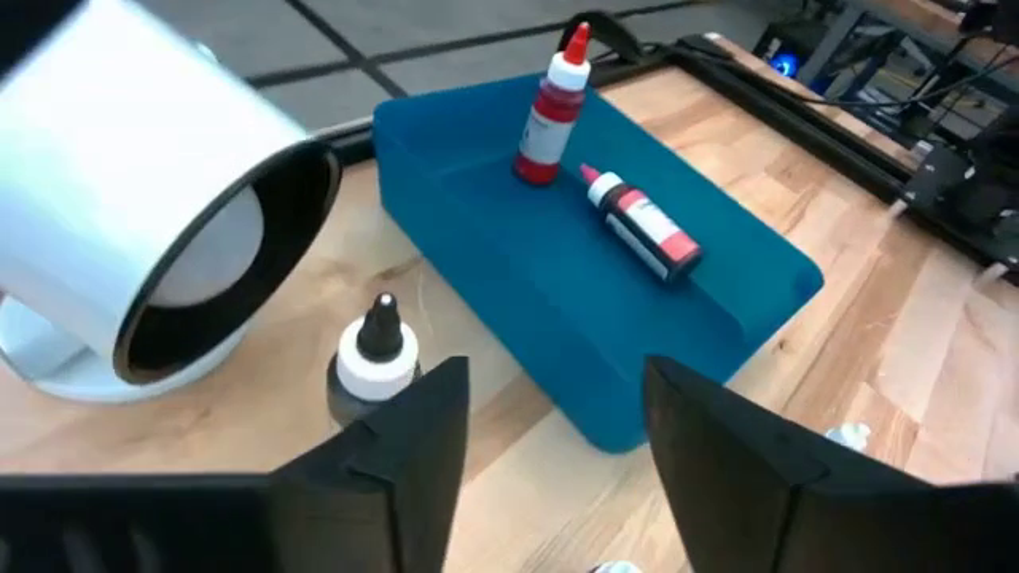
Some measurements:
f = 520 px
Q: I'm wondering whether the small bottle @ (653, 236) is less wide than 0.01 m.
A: No
